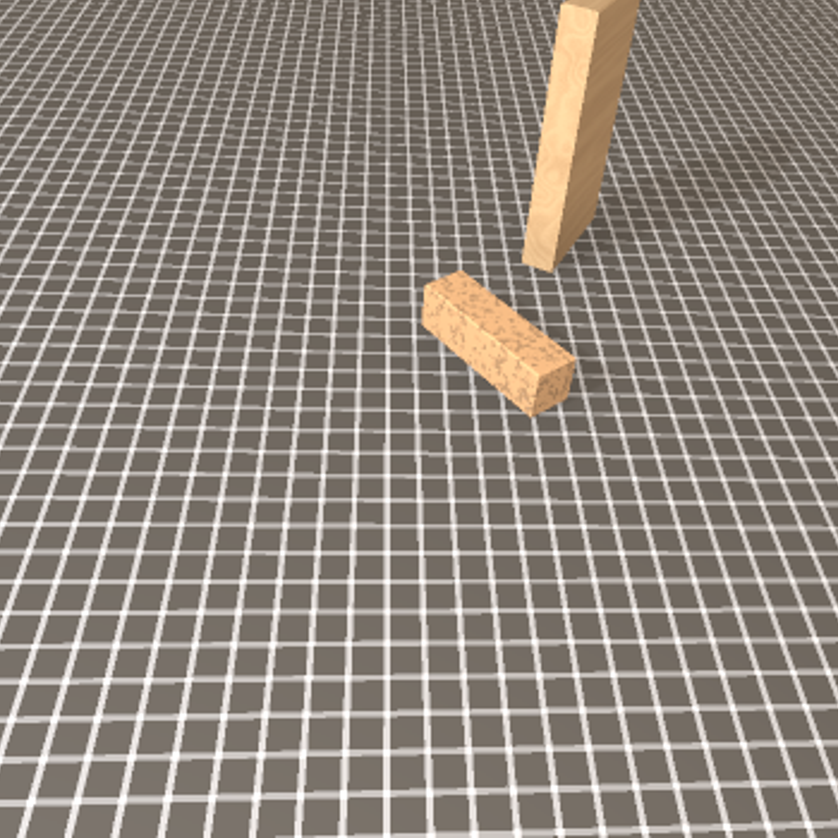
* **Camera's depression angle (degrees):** 44°
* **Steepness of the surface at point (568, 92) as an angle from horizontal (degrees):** 90°
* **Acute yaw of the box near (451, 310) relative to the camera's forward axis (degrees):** 40°
